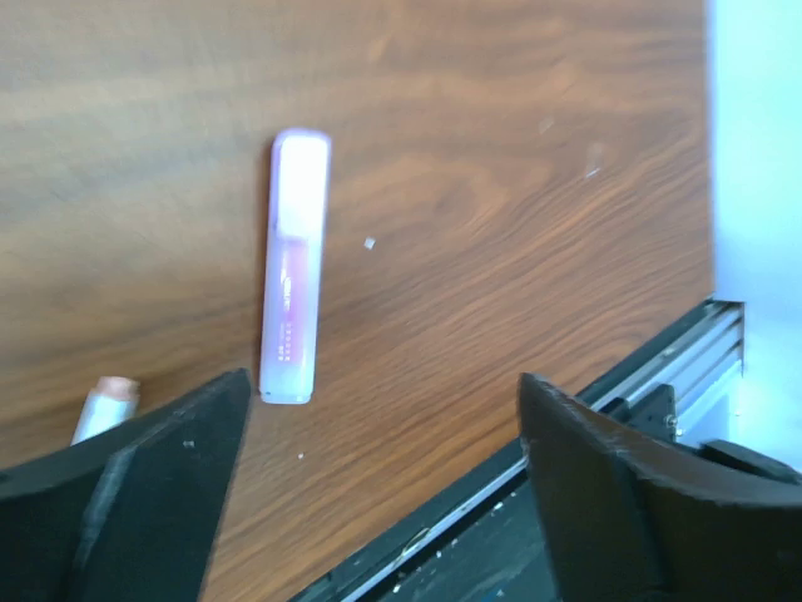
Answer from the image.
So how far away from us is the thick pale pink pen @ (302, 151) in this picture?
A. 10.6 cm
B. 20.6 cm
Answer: B
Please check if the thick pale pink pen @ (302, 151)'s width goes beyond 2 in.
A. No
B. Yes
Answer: A
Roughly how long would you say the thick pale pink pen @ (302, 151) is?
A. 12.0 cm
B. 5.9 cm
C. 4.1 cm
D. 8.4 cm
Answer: A
